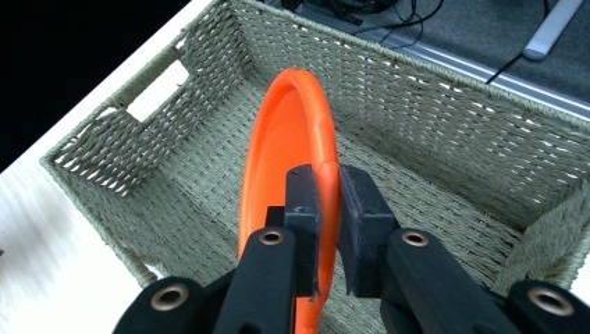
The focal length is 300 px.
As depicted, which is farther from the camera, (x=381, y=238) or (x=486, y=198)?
(x=486, y=198)

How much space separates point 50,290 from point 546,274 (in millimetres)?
484

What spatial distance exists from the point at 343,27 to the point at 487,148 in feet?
4.33

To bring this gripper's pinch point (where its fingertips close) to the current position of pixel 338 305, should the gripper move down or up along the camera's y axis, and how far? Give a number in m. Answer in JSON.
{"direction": "down", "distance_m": 0.122}

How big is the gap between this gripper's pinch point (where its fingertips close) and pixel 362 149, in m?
0.24

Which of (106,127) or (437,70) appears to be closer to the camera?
(437,70)

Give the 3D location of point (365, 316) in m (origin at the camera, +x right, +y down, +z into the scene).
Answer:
(0.064, 0.135, 0.271)

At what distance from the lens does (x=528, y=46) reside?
3.694ft

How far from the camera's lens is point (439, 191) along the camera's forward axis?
304 mm

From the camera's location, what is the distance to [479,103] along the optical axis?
231 mm

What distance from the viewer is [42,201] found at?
0.42 meters

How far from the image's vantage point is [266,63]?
0.40 m

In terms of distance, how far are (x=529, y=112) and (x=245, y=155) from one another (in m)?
0.28

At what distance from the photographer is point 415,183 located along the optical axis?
12.34 inches

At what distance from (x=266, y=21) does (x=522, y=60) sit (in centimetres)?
125.8

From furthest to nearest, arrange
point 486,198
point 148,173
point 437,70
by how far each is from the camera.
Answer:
point 148,173, point 486,198, point 437,70

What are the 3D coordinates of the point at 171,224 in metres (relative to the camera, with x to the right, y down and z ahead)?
(-0.144, 0.068, 0.354)

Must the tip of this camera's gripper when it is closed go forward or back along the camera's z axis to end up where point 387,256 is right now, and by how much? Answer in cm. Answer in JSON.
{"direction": "back", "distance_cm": 4.3}

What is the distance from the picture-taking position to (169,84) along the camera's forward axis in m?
0.47

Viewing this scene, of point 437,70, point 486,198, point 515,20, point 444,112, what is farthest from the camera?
point 515,20

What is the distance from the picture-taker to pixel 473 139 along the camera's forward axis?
0.859 ft

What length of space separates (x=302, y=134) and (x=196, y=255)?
223 millimetres

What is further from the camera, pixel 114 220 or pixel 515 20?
pixel 515 20

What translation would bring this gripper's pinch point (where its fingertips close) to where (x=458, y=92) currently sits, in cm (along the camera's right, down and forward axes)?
(11.9, -6.5, 12.3)

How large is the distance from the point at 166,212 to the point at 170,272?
11.6cm

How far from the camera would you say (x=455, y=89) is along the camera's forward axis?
0.775ft

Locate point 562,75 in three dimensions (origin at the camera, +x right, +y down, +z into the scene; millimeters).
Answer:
(977, -332, 1095)
